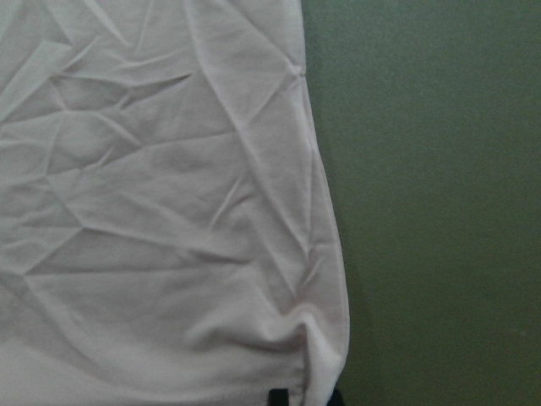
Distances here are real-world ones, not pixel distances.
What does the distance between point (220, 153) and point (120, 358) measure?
0.09 meters

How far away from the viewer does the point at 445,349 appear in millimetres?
148

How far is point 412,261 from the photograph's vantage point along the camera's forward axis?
0.496 feet

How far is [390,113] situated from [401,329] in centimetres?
8.4

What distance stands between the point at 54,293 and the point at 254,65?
0.409 ft

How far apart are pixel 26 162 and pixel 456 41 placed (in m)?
0.18

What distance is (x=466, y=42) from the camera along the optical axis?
157 mm

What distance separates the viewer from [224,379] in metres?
0.15

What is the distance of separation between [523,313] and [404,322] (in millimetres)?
44

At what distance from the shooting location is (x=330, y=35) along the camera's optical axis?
161mm

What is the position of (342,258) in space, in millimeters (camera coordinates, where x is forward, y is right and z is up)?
(153, 28, -22)

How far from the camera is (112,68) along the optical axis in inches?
6.49

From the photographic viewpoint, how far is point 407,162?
0.507 feet

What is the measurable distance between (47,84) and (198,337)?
12.4 cm

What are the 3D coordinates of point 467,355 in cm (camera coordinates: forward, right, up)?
(14.7, 7.4, -5.8)

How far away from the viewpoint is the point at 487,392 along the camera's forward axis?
0.476 feet

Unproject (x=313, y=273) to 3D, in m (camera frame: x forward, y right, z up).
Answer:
(0.153, 0.016, -0.028)

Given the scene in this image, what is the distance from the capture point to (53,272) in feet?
0.53
